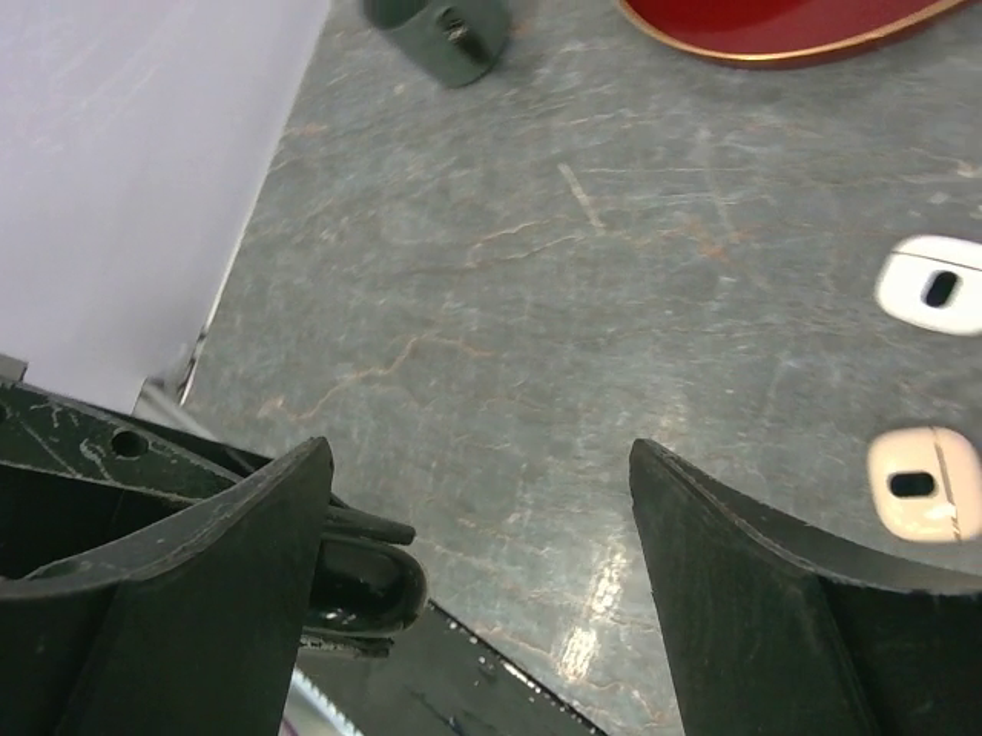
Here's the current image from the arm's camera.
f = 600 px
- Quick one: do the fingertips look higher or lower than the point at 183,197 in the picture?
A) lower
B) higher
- A) lower
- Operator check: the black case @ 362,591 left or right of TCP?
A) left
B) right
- A) left
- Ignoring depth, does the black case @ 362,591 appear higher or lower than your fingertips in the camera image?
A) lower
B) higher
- A) lower
